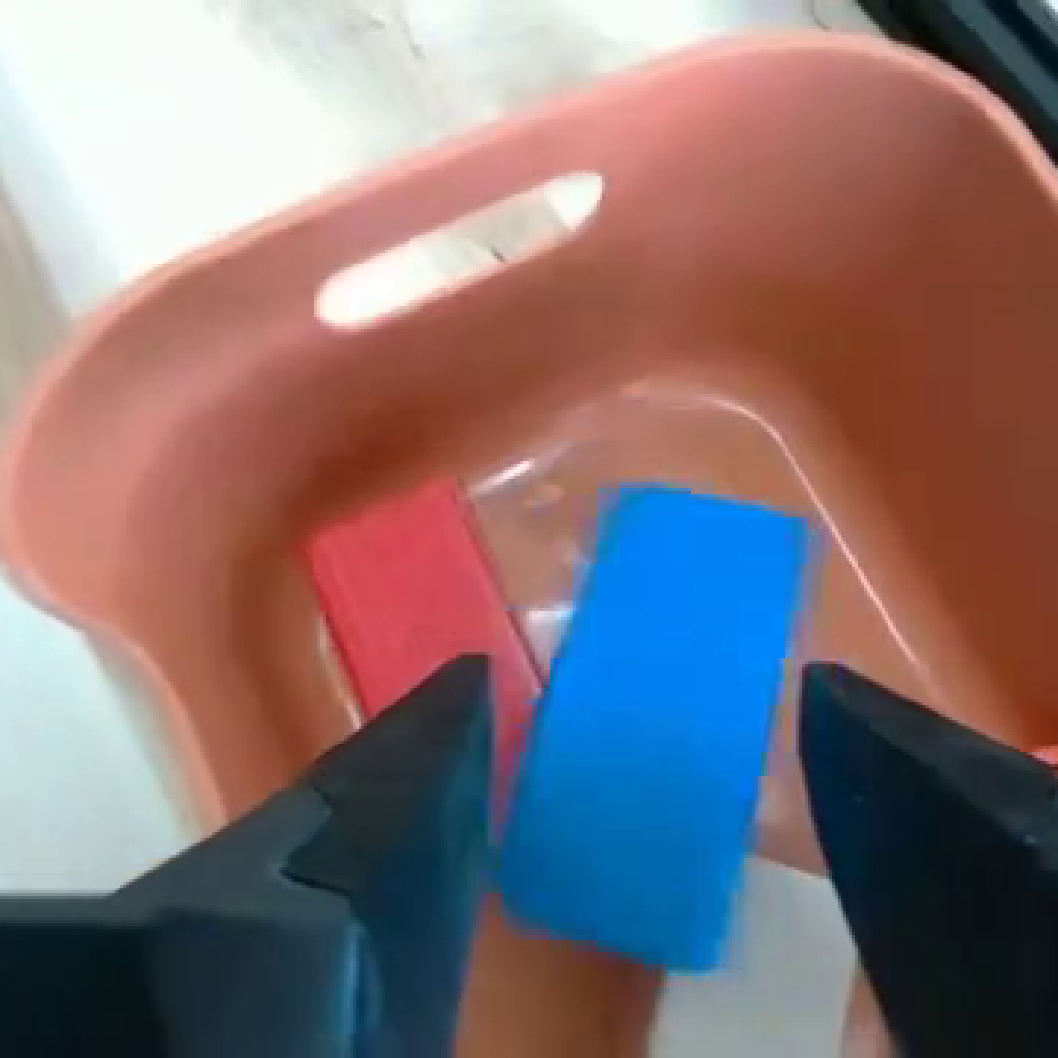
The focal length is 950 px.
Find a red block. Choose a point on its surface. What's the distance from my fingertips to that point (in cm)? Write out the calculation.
Where the fingertips would meet: at (653, 695), depth ≈ 10.9 cm
Red block: at (401, 601), depth ≈ 16.2 cm
Forward = object depth − fingertip depth = 16.2 − 10.9 = 5.3 cm
Right of the fingertips ≈ -3.8 cm
Down from the fingertips ≈ -0.7 cm
Distance = √(forward² + right² + down²) = √(5.3² + (-3.8)² + (-0.7)²) = 6.6 cm
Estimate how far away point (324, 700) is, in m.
0.18
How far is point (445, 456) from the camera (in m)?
0.19
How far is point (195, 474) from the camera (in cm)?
14.5
